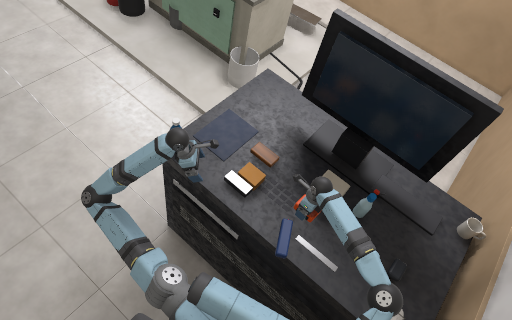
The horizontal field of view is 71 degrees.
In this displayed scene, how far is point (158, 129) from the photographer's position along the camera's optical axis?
3022 mm

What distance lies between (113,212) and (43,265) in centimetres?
143.4

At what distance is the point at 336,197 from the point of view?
1204mm

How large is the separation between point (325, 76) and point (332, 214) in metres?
0.778

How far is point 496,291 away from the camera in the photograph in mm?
1370

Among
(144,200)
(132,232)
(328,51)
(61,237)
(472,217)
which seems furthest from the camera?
(144,200)

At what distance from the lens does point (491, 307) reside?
52.11 inches

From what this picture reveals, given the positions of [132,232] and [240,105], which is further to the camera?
[240,105]

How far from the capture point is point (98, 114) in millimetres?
3007

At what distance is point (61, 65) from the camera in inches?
127.62

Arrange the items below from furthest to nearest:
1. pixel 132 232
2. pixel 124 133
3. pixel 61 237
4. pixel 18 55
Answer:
pixel 18 55, pixel 124 133, pixel 61 237, pixel 132 232

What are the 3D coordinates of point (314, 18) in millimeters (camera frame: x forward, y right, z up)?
(3896, 633, 1530)

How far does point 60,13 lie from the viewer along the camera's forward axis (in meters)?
3.626

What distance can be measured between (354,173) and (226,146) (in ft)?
2.234

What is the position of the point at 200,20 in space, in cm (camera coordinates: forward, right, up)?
(338.8, -52.2, 131.2)

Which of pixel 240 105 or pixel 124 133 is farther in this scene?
pixel 124 133

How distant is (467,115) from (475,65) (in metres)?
3.270

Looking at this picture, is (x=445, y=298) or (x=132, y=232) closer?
(x=132, y=232)

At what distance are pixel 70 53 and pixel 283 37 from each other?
2.069m

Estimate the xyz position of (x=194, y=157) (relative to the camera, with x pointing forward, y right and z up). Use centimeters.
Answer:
(123.0, -21.0, 0.9)

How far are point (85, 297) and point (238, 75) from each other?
210.1 centimetres

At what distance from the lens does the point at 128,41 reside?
3473 millimetres

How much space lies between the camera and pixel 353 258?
3.696ft
